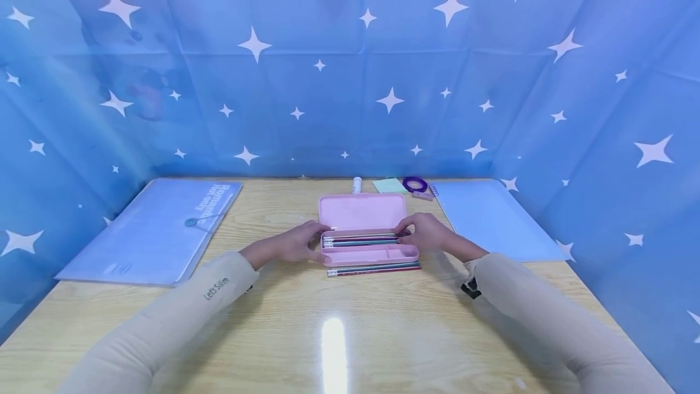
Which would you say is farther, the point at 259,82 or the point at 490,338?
the point at 259,82

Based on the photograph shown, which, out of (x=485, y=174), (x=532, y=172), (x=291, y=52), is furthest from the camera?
(x=485, y=174)

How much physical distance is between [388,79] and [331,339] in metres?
0.567

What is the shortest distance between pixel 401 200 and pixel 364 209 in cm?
9.3

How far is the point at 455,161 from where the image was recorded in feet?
2.367

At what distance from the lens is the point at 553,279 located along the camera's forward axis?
50.4 centimetres

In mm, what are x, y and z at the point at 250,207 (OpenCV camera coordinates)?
(-227, 29, 638)

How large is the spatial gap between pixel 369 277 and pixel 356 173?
1.107ft

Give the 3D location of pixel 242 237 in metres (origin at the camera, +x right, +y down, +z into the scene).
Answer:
(-0.220, 0.100, 0.567)

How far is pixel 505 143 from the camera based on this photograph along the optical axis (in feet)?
2.225

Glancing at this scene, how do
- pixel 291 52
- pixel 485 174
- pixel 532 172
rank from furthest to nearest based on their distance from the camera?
pixel 485 174
pixel 532 172
pixel 291 52

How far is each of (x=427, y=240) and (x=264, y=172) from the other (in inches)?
18.46

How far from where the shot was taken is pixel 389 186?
718mm

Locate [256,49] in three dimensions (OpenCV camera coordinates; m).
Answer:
(-0.167, -0.317, 0.501)

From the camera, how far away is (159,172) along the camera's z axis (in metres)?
0.698

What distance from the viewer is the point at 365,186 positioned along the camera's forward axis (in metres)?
0.715

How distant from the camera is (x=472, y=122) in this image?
64.3 centimetres

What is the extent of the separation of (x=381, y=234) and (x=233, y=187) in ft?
1.350

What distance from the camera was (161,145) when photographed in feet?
2.128

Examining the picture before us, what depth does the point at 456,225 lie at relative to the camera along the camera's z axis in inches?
23.76

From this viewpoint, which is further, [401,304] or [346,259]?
[346,259]

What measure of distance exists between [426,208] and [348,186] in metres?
0.212
